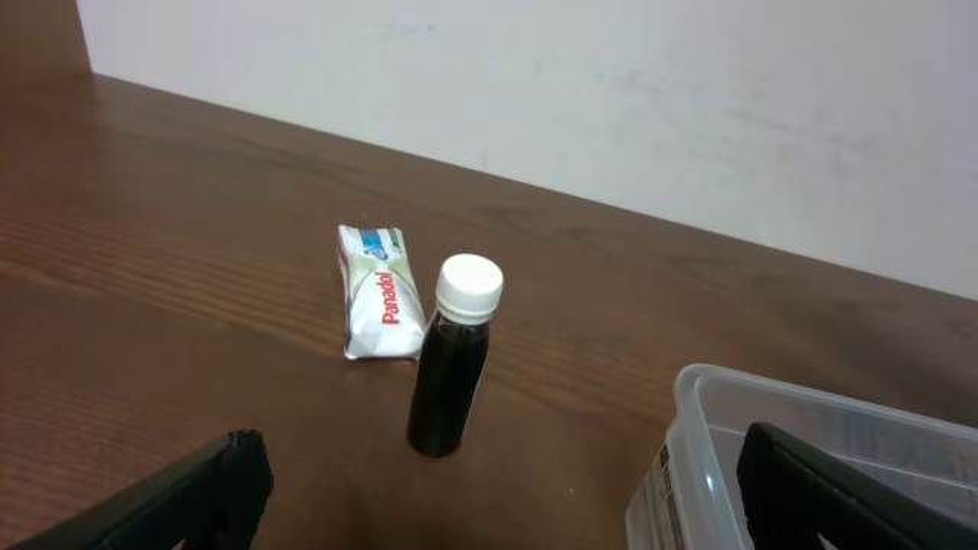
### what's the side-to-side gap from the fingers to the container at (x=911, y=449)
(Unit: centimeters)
Just about 20.4 centimeters to the right.

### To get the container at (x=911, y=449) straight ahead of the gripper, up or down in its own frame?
Move the gripper down.

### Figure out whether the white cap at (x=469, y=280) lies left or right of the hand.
The answer is left.

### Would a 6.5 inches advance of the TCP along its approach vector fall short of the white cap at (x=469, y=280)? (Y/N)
N

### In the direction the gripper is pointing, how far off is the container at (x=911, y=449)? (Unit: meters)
0.107 meters more.

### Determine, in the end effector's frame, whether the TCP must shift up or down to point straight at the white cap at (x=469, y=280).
Shift down.

